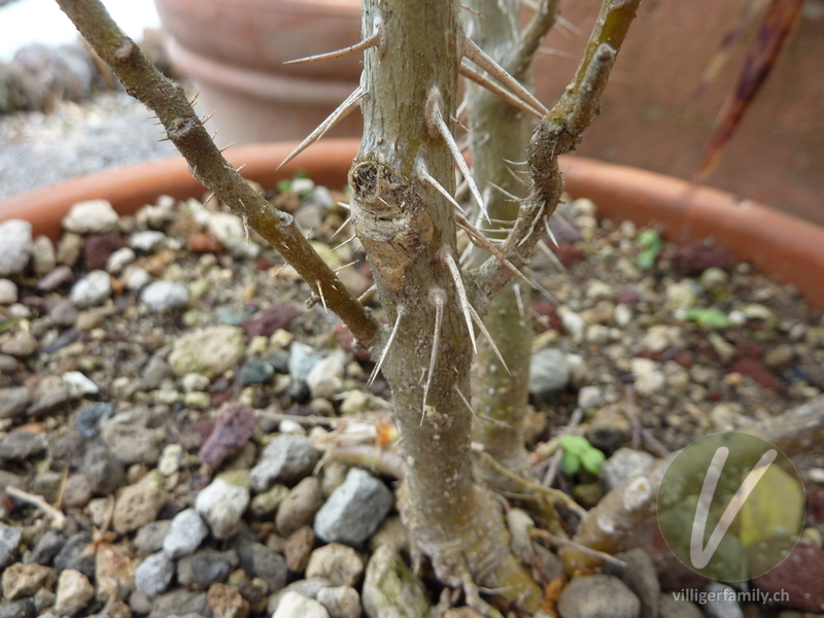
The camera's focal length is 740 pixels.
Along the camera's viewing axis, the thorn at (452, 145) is 13.3 cm out.
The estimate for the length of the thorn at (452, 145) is 2.5 cm.
